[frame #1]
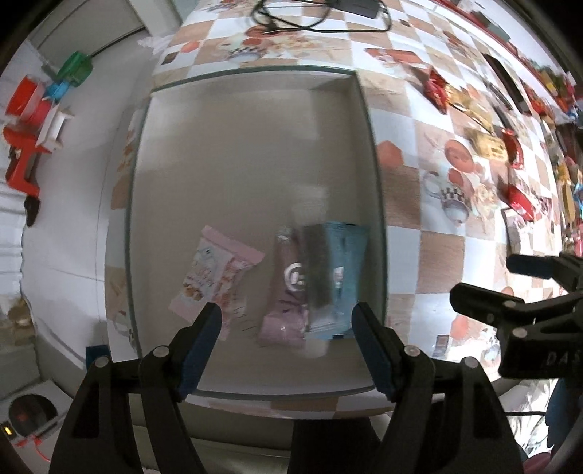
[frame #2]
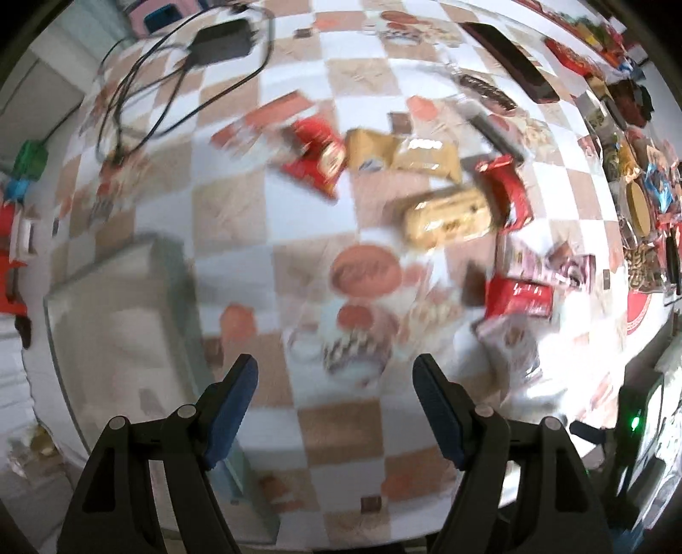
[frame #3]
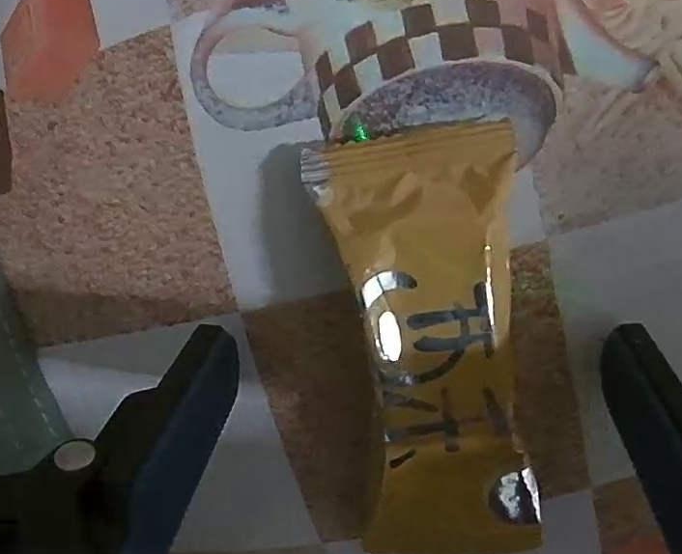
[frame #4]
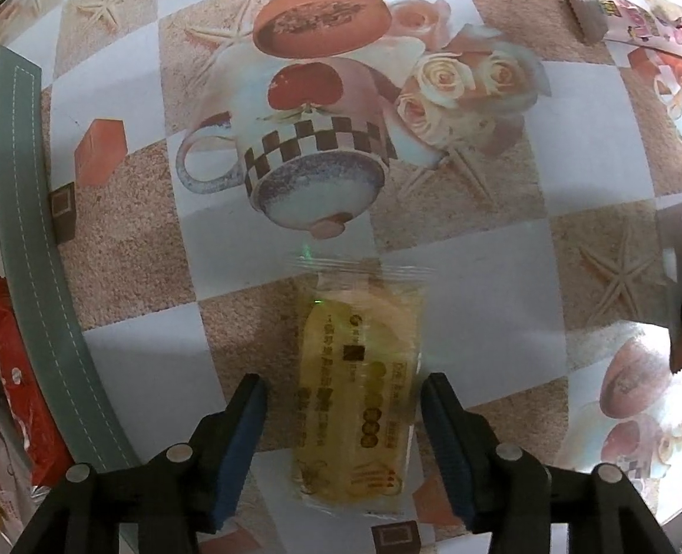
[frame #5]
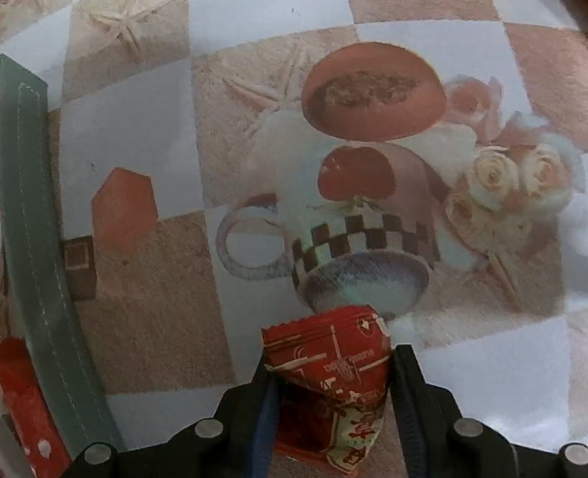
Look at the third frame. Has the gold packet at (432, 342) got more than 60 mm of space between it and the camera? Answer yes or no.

Yes

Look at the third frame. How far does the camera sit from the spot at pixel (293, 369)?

About 132 mm

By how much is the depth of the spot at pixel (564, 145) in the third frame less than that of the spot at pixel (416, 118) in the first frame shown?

56 mm

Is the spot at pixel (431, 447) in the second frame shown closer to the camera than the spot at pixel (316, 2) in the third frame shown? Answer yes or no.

No

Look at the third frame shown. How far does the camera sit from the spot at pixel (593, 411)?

About 124 mm

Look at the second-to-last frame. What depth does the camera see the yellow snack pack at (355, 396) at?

About 96 mm

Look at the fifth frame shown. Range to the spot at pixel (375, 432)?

About 99 mm

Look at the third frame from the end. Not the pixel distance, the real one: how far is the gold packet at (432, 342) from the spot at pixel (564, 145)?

About 48 mm

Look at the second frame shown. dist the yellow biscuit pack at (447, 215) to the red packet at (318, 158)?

About 95 mm

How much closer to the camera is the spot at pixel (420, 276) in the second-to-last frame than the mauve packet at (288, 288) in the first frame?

61 mm

